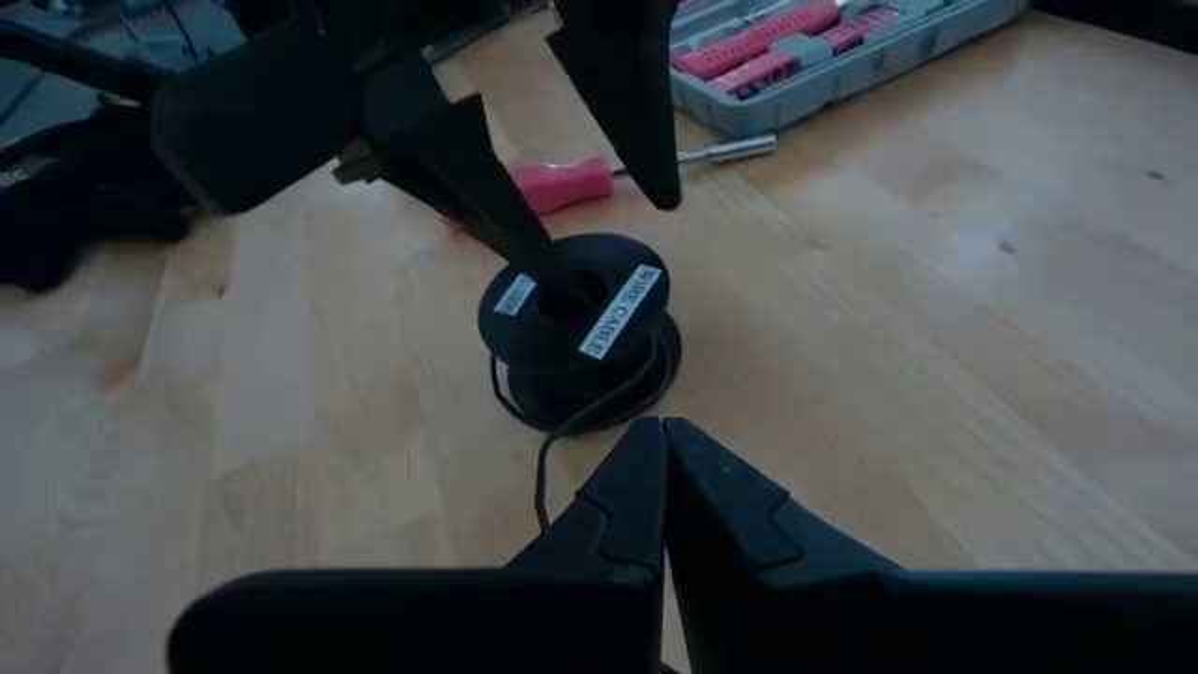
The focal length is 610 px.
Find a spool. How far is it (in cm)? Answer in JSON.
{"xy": [575, 347], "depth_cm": 19.3}
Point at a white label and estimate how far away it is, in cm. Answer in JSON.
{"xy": [618, 315], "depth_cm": 19.9}
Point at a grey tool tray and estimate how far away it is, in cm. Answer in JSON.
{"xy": [800, 100], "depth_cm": 29.7}
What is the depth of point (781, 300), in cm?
23.3
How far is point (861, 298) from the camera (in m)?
0.225
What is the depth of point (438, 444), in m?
0.221
